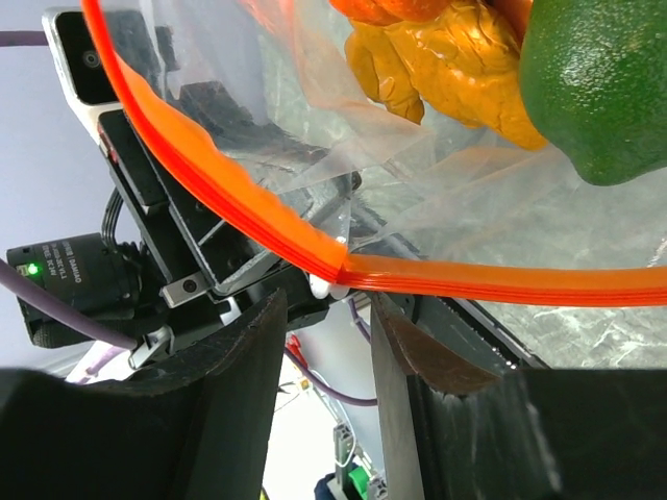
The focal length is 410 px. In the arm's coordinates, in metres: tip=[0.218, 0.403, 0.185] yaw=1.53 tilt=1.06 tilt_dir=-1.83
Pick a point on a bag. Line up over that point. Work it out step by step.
Bag: pixel (316, 171)
Going straight down, the gripper lands at: (612, 181)
Gap right in the image ≈ -0.017 m
Gap up in the image ≈ 0.042 m
Image right, in the arm's axes = (cos(yaw), sin(yaw)) = (cos(1.53), sin(1.53)) = (0.041, 0.999)
Image up, in the arm's axes = (-sin(yaw), cos(yaw)) = (-0.999, 0.041)
Move = gap right × image right + gap up × image up = -0.017 × (0.041, 0.999) + 0.042 × (-0.999, 0.041) = (-0.043, -0.015) m
Goal = tip + move = (0.218, 0.403) + (-0.043, -0.015) = (0.175, 0.388) m
Distance to move = √((-0.043)² + (-0.015)²) = 0.046 m
Lined up before the move (within 0.02 m)? 0.046 ≥ 0.02, so no
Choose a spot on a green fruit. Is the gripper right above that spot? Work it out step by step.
Green fruit: pixel (594, 54)
Going straight down, the gripper lands at: (612, 181)
Gap right in the image ≈ 0.038 m, after correcting for the viewing angle (in raw pixels, the point is left of the landing spot)
Gap up in the image ≈ 0.085 m
Image right, in the arm's axes = (cos(yaw), sin(yaw)) = (cos(1.53), sin(1.53)) = (0.041, 0.999)
Image up, in the arm's axes = (-sin(yaw), cos(yaw)) = (-0.999, 0.041)
Move = gap right × image right + gap up × image up = 0.038 × (0.041, 0.999) + 0.085 × (-0.999, 0.041) = (-0.083, 0.041) m
Goal = tip + move = (0.218, 0.403) + (-0.083, 0.041) = (0.135, 0.444) m
Distance to move = √((-0.083)² + 0.041²) = 0.093 m
Lined up (within 0.02 m)? 0.093 ≥ 0.02, so no
